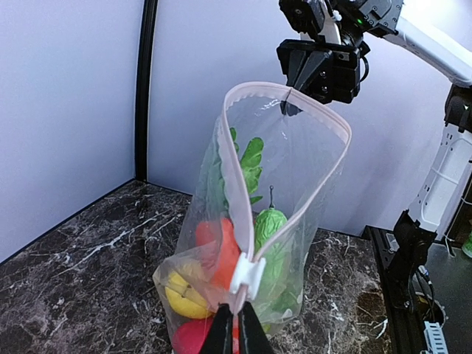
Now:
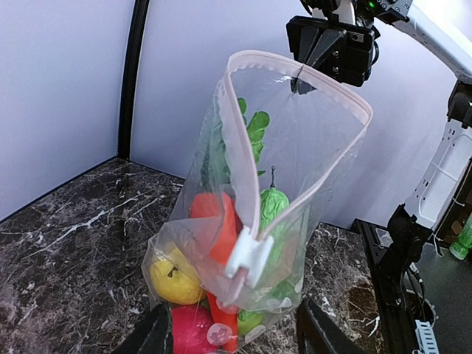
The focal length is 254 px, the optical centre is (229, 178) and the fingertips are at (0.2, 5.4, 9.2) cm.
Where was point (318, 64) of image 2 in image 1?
[306, 86]
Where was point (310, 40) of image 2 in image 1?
[298, 63]
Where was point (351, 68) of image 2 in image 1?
[339, 86]
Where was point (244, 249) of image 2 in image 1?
[243, 271]
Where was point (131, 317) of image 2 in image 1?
[153, 326]
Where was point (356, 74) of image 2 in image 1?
[345, 92]
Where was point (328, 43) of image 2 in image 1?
[314, 65]
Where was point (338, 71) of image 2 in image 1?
[327, 91]
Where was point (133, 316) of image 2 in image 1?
[154, 325]
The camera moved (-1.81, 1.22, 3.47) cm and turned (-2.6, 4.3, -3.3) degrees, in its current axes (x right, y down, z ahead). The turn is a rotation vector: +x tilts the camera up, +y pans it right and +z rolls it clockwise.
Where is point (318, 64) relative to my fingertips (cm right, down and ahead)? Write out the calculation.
Match in image 1: (306, 86)
Lens distortion: too large to triangulate
Depth by eye: about 22.0 cm
Right of the camera: about 8.7 cm
Down from the camera: about -11.1 cm
From the fingertips = (right, down, depth) - fingertips = (8.7, -11.1, 22.0) - (0.2, 5.4, 9.2) = (8.5, -16.5, 12.8) cm
Between the fingers? no
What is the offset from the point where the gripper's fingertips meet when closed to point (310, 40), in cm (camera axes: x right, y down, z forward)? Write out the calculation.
Match in image 1: (298, 63)
Lens distortion: too large to triangulate
Depth by eye: about 22.6 cm
Right of the camera: about 8.4 cm
Down from the camera: about -14.2 cm
From the fingertips = (right, down, depth) - fingertips = (8.4, -14.2, 22.6) - (0.2, 5.4, 9.2) = (8.2, -19.6, 13.4) cm
Between the fingers? no
